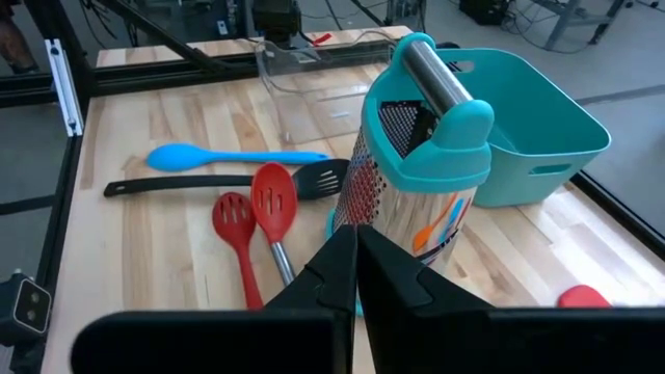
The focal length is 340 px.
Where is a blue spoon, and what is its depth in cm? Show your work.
Position in the image: (174, 157)
Edges: (148, 157), (327, 157)
Apparent size = 327 - 148 = 179 px
True size ~ 26.7 cm
Distance from the camera = focal length * true size / apparent size = 340 * 26.7 / 179 = 50.7 cm
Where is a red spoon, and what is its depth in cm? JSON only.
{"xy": [234, 221], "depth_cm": 42.9}
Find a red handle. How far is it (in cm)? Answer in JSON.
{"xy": [253, 295], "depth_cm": 36.7}
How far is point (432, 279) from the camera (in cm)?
6.9
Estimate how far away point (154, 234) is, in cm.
41.8
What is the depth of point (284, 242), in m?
0.425
